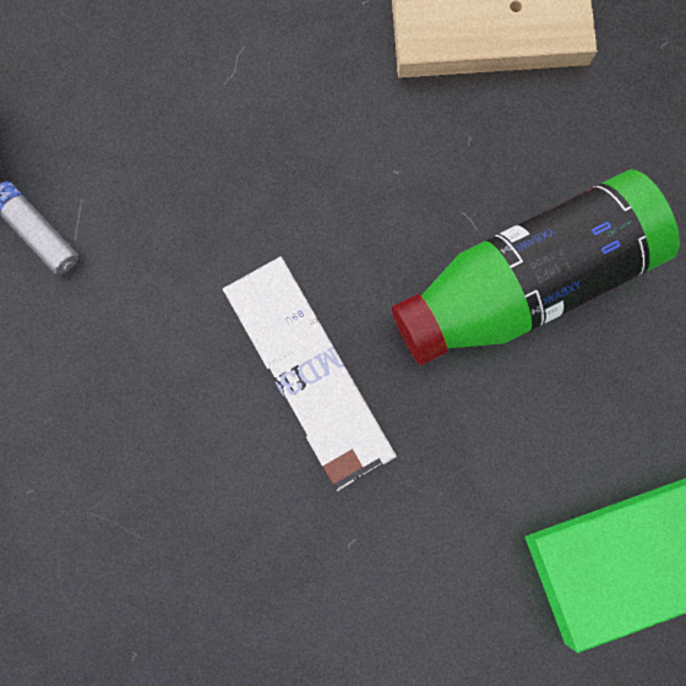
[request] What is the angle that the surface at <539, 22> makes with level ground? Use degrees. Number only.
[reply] 0
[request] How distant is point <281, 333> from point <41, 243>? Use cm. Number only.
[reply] 12.3
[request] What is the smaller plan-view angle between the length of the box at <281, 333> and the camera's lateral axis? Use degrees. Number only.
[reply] 60
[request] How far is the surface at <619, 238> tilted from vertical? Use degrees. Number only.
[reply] 75
